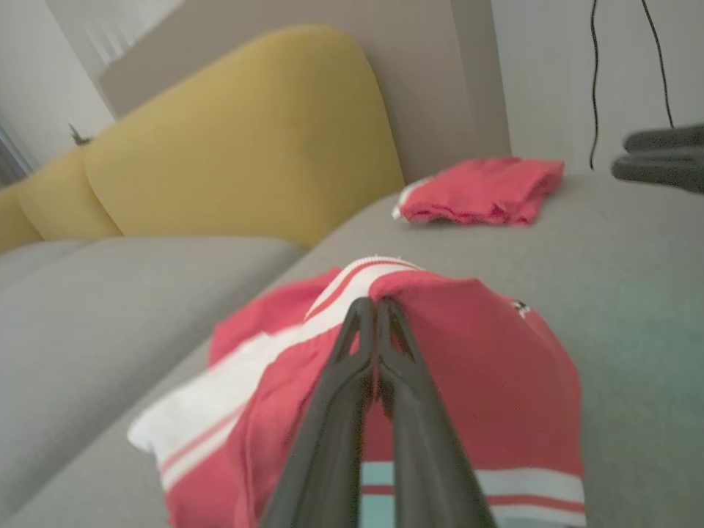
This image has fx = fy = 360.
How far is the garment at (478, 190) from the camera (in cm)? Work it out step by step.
Real size ~ 17.9 cm
Endpoints: (405, 188), (551, 192)
Apparent size = sqrt((551 - 405)**2 + (192 - 188)**2) = 146 px
Distance from the camera = focal length * real size / apparent size = 360 * 17.9 / 146 = 44.1 cm
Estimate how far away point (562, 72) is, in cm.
82.9
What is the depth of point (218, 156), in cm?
78.5
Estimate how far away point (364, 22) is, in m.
0.765
